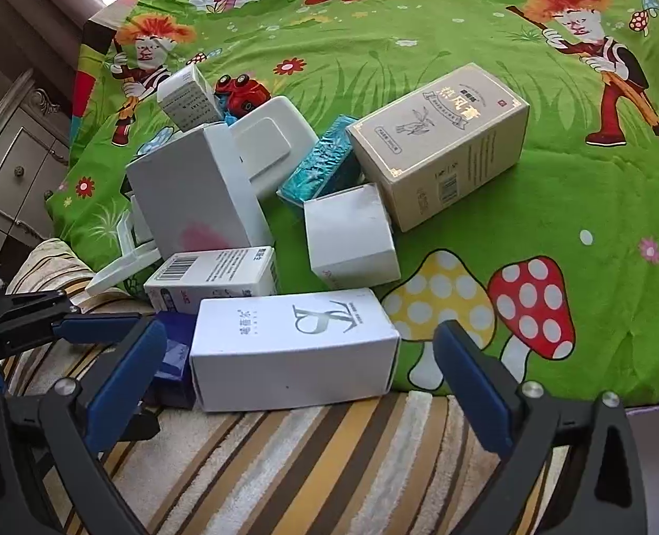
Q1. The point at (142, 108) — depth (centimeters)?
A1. 34.1 centimeters.

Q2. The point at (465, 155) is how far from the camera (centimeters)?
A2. 14.9 centimeters.

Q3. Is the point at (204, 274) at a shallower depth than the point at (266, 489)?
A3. Nope.

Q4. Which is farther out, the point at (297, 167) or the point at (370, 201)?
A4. The point at (297, 167).

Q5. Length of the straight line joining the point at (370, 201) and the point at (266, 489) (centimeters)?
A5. 13.6 centimeters.

